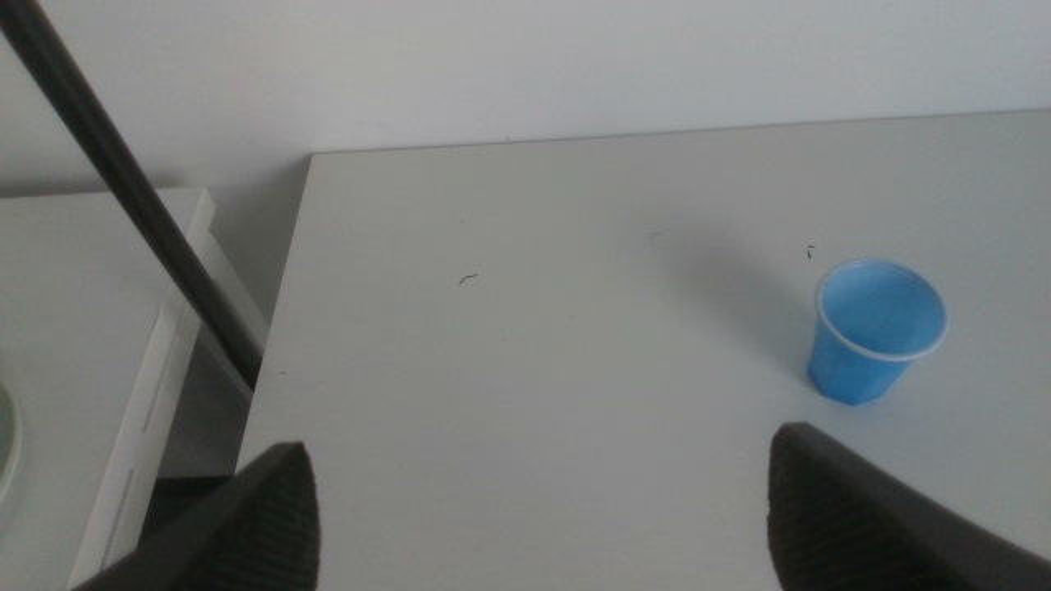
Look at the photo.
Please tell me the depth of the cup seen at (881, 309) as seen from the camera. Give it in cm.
Depth: 46.3 cm.
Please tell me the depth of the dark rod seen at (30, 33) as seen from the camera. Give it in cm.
Depth: 32.6 cm.
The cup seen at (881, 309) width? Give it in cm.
It's about 8.9 cm across.
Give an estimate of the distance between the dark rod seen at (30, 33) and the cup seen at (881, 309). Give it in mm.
Best guess: 474 mm.
